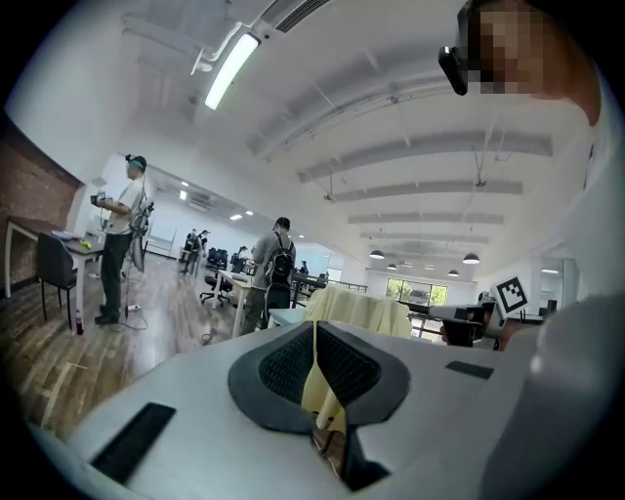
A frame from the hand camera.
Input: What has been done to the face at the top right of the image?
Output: It has been pixelated
Input: which one closer to camera, the garment located at 358,311 or the point at 263,176?
Output: the garment located at 358,311
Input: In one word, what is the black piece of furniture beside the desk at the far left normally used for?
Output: Sitting
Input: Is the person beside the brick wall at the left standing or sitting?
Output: Standing
